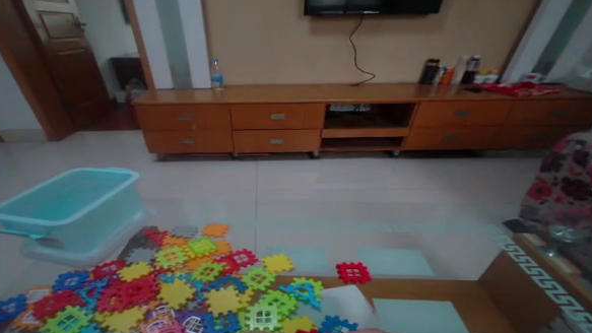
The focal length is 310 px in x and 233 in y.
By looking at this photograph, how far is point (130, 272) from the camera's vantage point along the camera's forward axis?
0.488 meters

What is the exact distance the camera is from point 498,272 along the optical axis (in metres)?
0.894

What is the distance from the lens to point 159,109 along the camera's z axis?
5.939ft

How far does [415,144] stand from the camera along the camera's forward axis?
78.69 inches

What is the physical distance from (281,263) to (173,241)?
23.2 cm

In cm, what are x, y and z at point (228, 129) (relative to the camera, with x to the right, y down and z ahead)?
(-39.6, -28.2, 184.9)

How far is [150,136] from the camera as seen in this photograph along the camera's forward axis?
1909mm

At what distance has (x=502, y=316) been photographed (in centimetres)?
84.2

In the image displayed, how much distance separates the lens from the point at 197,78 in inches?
78.38

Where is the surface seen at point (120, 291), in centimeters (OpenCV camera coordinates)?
(-27.8, 26.0, 44.2)

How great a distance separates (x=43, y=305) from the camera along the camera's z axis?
42.1 centimetres

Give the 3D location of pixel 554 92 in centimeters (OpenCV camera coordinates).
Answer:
(143.8, -53.0, 204.2)

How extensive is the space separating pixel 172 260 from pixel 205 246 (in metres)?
0.072

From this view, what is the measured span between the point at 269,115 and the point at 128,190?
1236mm

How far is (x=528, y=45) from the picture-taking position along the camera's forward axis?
2.127m

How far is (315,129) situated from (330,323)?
151.2 cm
